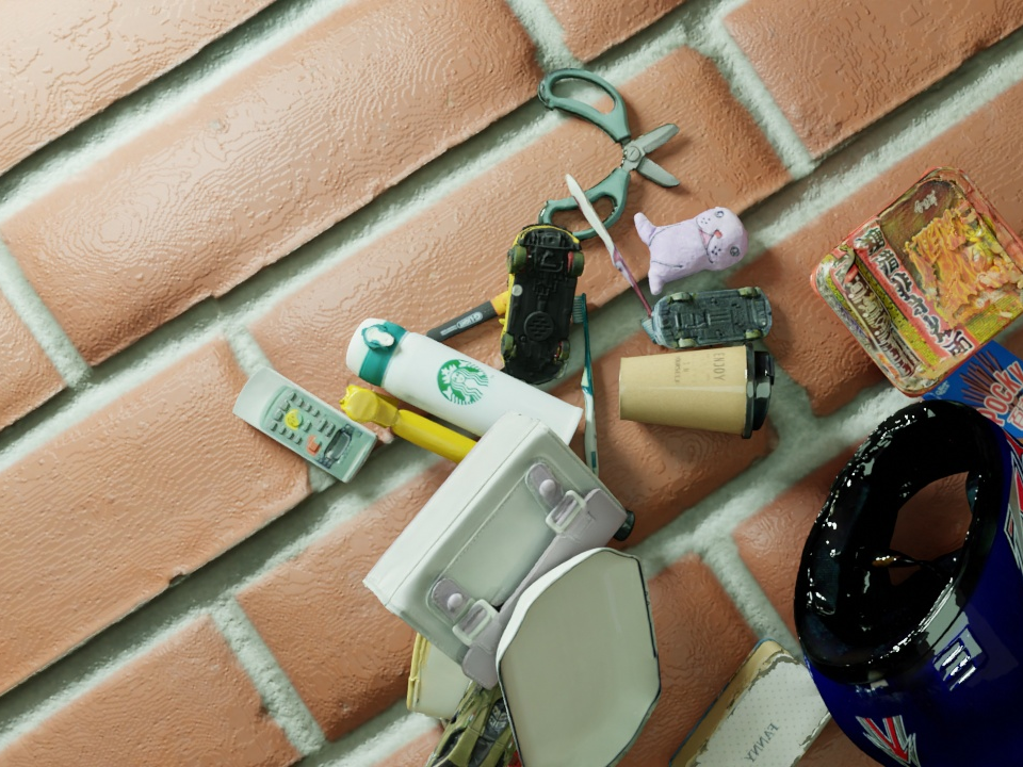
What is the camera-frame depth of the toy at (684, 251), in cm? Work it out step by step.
Edge pixels: (638, 236), (747, 236)
Physical span parallel to the image plane ~ 10.7 cm
Apparent span = 747 - 638 = 109 px
Focal length ~ 980 px
Depth = focal length * physical span / apparent span = 980 * 10.7 / 109 = 96.2 cm
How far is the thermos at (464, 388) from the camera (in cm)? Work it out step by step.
Edge pixels: (351, 337), (570, 442)
Physical span parallel to the image plane ~ 23.1 cm
Apparent span = sqrt((570 - 351)**2 + (442 - 337)**2) = 243 px
Depth = focal length * physical span / apparent span = 980 * 23.1 / 243 = 93.2 cm
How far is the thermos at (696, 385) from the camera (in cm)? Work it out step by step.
Edge pixels: (619, 371), (771, 393)
Physical span parallel to the image plane ~ 14.6 cm
Apparent span = sqrt((771 - 619)**2 + (393 - 371)**2) = 154 px
Depth = focal length * physical span / apparent span = 980 * 14.6 / 154 = 92.9 cm
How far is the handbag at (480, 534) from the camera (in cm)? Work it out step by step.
Edge pixels: (577, 456), (420, 635)
Physical span parallel to the image plane ~ 20.5 cm
Apparent span = sqrt((577 - 420)**2 + (635 - 456)**2) = 238 px
Depth = focal length * physical span / apparent span = 980 * 20.5 / 238 = 84.4 cm
